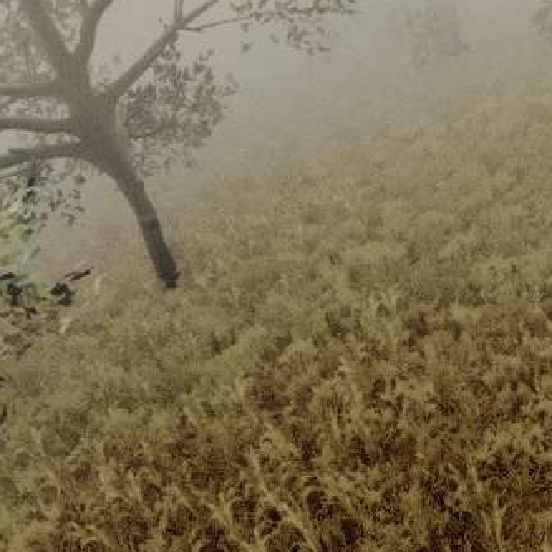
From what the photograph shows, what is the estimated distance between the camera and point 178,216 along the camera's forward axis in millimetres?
15390

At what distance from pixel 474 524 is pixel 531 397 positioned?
4.50 feet

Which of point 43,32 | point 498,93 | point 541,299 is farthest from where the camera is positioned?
point 498,93

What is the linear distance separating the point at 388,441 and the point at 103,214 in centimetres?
1773

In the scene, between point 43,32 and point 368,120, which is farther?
point 368,120

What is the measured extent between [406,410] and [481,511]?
5.38 ft

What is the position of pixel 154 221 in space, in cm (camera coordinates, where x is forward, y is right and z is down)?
(1017, -224, -105)

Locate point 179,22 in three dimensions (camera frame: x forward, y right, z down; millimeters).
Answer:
(9941, -1770, -4775)

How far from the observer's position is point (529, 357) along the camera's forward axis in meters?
5.39

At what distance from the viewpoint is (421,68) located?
930 inches

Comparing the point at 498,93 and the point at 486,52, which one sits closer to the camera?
the point at 498,93

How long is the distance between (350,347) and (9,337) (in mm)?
4133

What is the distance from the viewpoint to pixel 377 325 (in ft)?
19.8

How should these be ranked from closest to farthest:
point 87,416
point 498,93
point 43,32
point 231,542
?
1. point 231,542
2. point 87,416
3. point 43,32
4. point 498,93

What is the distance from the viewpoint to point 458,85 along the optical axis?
17.6 metres

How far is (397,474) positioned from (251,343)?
10.5 ft

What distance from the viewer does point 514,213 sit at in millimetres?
7692

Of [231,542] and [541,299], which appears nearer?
[231,542]

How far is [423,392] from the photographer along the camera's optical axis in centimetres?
491

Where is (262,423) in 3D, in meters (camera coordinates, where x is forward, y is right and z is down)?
(5.32, -0.11, 1.44)

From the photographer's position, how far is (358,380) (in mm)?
5691

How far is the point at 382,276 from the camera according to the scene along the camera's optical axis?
772 centimetres

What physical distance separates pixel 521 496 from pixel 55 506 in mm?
4246
